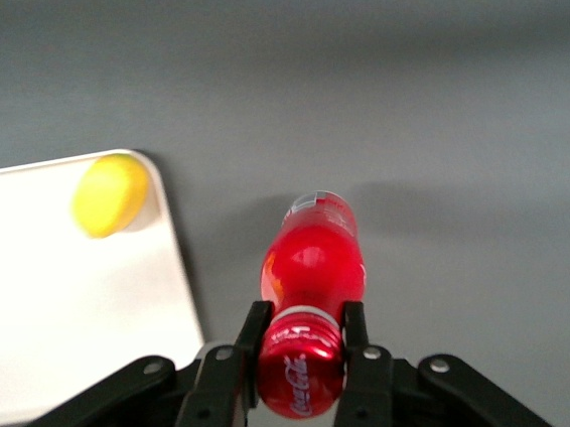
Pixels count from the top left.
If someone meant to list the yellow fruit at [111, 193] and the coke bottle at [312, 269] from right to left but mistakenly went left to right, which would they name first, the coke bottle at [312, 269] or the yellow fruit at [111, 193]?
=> the yellow fruit
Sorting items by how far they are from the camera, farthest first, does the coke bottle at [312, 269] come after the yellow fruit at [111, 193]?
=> yes
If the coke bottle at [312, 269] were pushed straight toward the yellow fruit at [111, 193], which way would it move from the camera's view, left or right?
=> left
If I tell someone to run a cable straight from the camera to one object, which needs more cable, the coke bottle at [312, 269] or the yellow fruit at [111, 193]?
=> the yellow fruit
